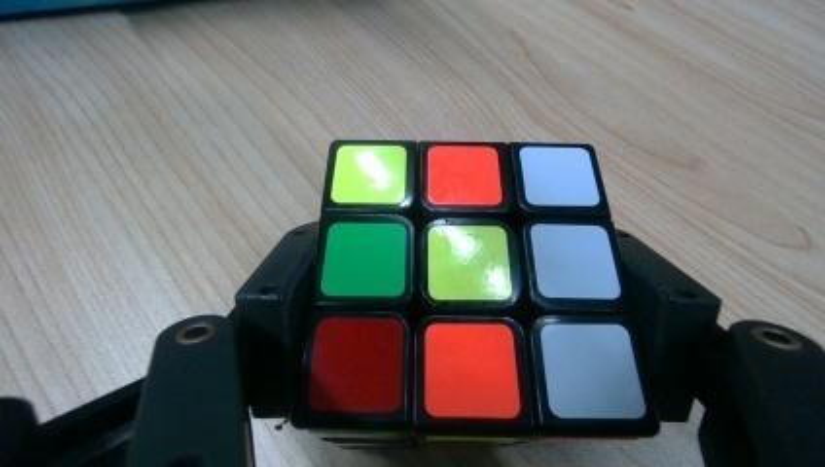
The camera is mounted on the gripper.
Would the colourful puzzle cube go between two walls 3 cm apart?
no

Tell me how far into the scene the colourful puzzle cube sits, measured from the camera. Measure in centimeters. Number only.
6.5

